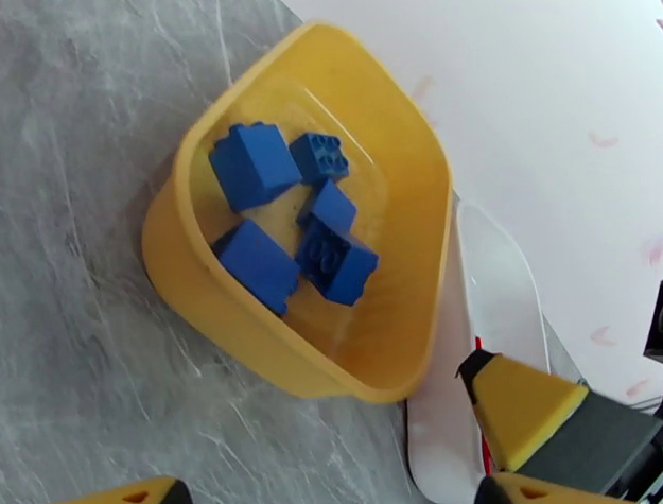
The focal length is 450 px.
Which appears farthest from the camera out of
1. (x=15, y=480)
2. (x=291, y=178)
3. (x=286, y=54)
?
(x=286, y=54)

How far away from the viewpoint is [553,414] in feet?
0.400

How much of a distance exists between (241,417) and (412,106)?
25.9cm

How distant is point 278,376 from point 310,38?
0.224 metres

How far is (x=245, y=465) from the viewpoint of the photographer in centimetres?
19.9

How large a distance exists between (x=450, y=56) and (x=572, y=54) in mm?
125

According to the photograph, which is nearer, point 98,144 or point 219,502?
point 219,502

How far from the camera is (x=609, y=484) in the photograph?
0.111 metres

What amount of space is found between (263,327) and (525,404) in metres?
0.098

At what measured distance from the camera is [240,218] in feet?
0.825

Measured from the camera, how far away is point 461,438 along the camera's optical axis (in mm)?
248

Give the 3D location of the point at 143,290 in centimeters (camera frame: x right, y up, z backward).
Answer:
(-8.8, -1.7, -19.6)

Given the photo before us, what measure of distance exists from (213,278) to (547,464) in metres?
0.129

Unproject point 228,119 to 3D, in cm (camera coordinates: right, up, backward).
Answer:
(-6.5, 8.5, -27.0)

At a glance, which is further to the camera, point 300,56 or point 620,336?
point 620,336

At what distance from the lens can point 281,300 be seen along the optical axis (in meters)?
0.209

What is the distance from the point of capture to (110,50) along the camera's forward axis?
8.80 inches

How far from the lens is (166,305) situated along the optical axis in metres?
0.202

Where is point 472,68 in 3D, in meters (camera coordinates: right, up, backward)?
(0.138, 0.183, -0.396)

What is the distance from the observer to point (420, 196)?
0.341m

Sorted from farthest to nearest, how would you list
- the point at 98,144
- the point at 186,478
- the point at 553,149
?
the point at 553,149, the point at 98,144, the point at 186,478

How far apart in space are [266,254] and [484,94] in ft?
1.044

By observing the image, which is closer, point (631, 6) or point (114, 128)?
point (114, 128)
